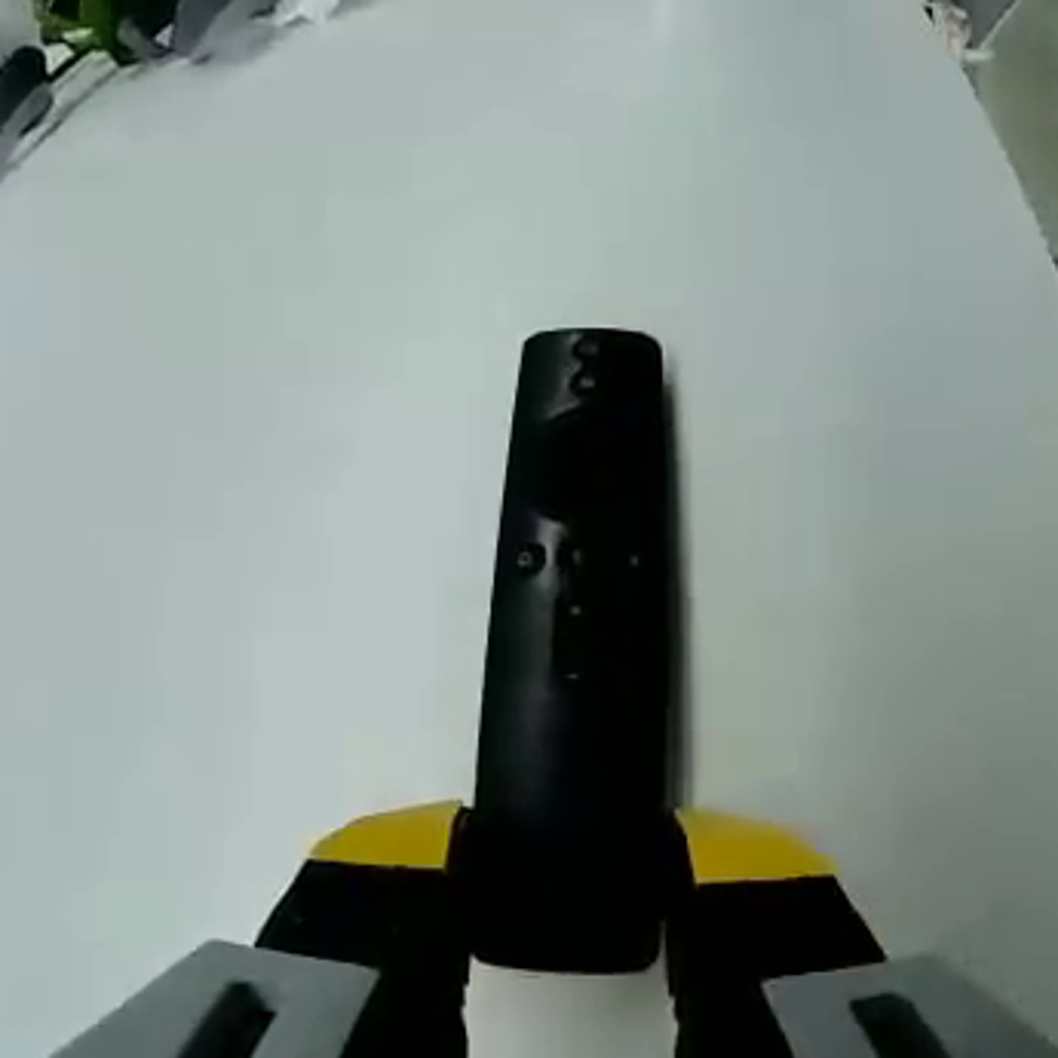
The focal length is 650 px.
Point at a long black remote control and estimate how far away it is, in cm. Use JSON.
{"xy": [562, 841], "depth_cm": 10.2}
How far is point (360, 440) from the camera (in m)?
0.17
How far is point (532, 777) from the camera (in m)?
0.11
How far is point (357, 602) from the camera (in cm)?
15.1
